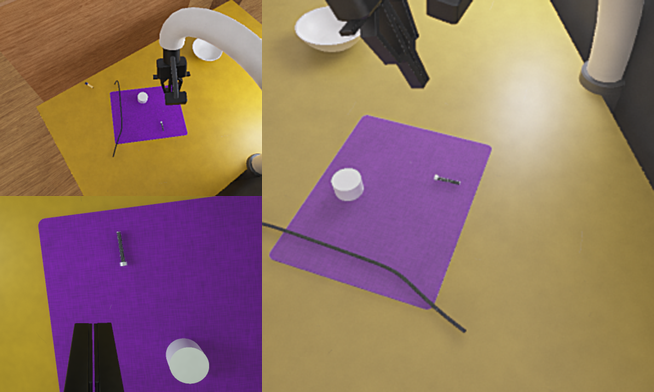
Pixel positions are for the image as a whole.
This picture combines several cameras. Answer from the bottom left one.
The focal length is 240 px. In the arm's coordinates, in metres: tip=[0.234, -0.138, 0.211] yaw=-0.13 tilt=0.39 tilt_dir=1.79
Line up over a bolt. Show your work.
Bolt: at (121, 251)
Where the gripper would land: (111, 284)
Offset right in the picture ≈ 0.013 m
Offset up in the picture ≈ 0.040 m
Picture right, in the arm's axes = (cos(yaw), sin(yaw)) = (cos(-0.13), sin(-0.13)) = (0.992, -0.130)
Picture up, in the arm's axes = (-sin(yaw), cos(yaw)) = (0.130, 0.992)
Move = offset right × picture right + offset up × picture up = 0.013 × (0.992, -0.130) + 0.040 × (0.130, 0.992) = (0.018, 0.038) m
New position = tip + move = (0.234, -0.138) + (0.018, 0.038) = (0.252, -0.100) m
Length of the move = √(0.018² + 0.038²) = 0.042 m
Lined up before moving (within 0.02 m)? 0.042 ≥ 0.02, so no
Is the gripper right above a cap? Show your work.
Cap: at (187, 361)
Where the gripper would land: (111, 284)
Offset right in the picture ≈ 0.086 m
Offset up in the picture ≈ -0.081 m
Picture right, in the arm's axes = (cos(yaw), sin(yaw)) = (cos(-0.13), sin(-0.13)) = (0.992, -0.130)
Picture up, in the arm's axes = (-sin(yaw), cos(yaw)) = (0.130, 0.992)
Move = offset right × picture right + offset up × picture up = 0.086 × (0.992, -0.130) + (-0.081) × (0.130, 0.992) = (0.075, -0.092) m
New position = tip + move = (0.234, -0.138) + (0.075, -0.092) = (0.309, -0.230) m
Length of the move = √(0.075² + (-0.092)²) = 0.119 m
Lined up (within 0.02 m)? 0.119 ≥ 0.02, so no
